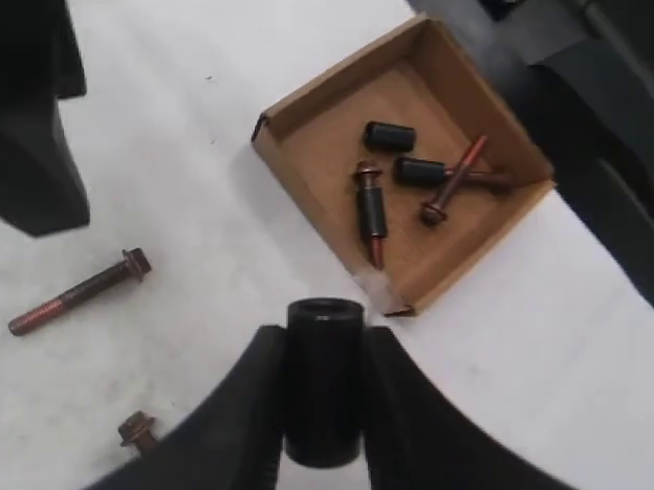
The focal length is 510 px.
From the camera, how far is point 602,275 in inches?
16.45

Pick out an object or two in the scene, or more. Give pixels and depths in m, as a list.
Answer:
- cardboard box (324, 127): 0.361 m
- black sleeve (324, 393): 0.112 m

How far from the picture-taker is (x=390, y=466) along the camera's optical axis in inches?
3.38

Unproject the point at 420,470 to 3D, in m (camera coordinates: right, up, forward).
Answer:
(0.012, -0.028, 0.067)

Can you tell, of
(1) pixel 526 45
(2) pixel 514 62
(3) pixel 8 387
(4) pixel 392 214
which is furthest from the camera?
(1) pixel 526 45

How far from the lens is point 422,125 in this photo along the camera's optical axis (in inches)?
15.39

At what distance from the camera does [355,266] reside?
332 mm

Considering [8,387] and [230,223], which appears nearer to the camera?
[8,387]

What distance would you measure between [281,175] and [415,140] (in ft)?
0.345

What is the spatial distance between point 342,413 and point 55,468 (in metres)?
0.223

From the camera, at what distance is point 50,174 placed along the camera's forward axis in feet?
0.436

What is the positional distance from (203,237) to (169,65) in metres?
0.117

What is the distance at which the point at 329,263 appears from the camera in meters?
0.342

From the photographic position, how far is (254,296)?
0.320 meters

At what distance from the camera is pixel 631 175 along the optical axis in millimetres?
890

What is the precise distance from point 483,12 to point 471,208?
7.35 inches

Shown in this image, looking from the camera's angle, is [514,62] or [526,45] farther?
[526,45]

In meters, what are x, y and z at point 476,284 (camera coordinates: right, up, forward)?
(0.109, -0.029, 0.377)
